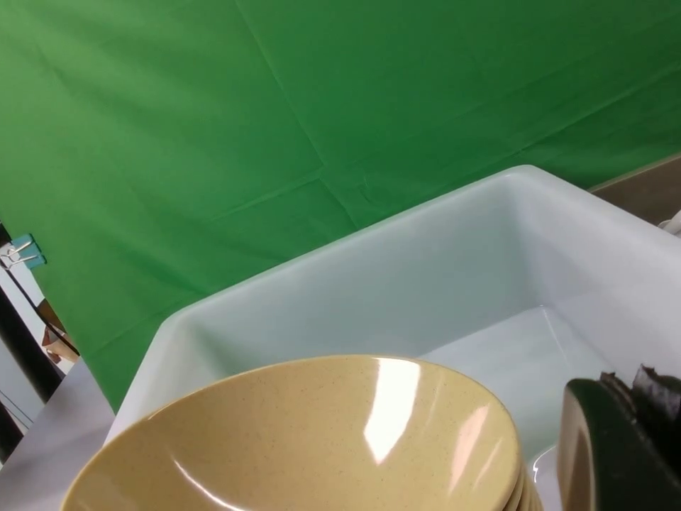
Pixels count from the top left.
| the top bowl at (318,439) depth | 15.7 inches |
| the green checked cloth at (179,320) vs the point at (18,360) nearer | no green checked cloth in this image |
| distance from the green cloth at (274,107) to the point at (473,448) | 17.3 inches |
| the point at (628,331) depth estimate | 17.8 inches |
